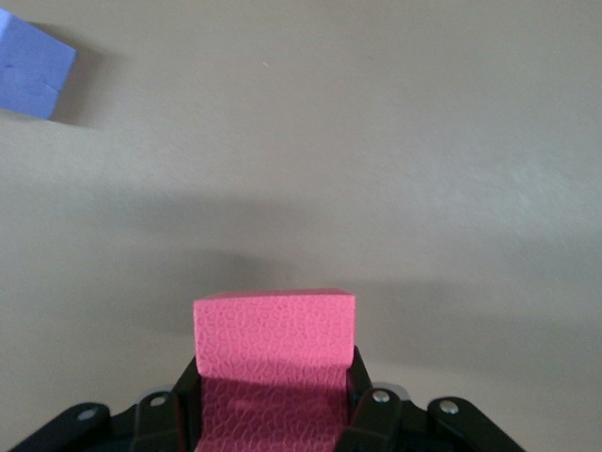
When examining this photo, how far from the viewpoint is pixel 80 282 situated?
0.304 metres

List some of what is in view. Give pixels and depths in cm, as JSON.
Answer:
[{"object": "crimson red block", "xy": [276, 339], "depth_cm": 13.2}]

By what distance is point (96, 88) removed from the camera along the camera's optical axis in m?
0.290

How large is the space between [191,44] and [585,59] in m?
0.291

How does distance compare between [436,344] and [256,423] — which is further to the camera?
[436,344]

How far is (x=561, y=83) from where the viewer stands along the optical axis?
261mm

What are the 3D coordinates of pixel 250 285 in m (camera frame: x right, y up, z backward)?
(-0.042, -0.047, -0.292)

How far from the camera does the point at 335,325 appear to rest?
0.133 meters

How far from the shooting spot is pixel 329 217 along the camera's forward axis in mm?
283

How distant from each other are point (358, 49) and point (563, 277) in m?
0.230

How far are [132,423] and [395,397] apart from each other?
8.1cm

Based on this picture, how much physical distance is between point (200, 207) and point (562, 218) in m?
0.275

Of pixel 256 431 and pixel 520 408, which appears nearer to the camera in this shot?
pixel 256 431

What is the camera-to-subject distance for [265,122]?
0.922ft

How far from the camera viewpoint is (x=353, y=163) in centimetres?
27.8

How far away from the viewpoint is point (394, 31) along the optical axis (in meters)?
0.268

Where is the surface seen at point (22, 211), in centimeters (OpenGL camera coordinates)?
(-23.7, 1.4, -30.3)

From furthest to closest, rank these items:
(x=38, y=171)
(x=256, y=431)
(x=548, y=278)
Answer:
1. (x=38, y=171)
2. (x=548, y=278)
3. (x=256, y=431)
